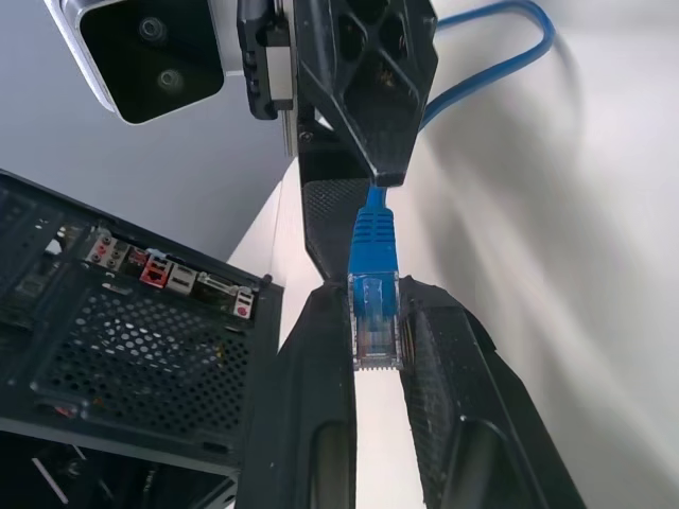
Query: Range to the point at (509, 334)? Tell me briefly.
Result: 166 mm from the camera.
Query: From the point at (509, 334), how far is the point at (283, 259)? Tell me briefly.
Result: I get 337 mm.
Query: From the camera's point of view, is the point at (48, 193) or the point at (620, 220) farther away? Tell me briefly.
Result: Farther: the point at (48, 193)
Query: Does the camera see the point at (345, 211) from a shorter distance than the point at (283, 259)? Write 1 for yes and 0 for no.
Result: 1
Query: depth check: the point at (557, 348) vs the point at (395, 117), which is farther
Tell me briefly.
Result: The point at (557, 348) is the more distant one.
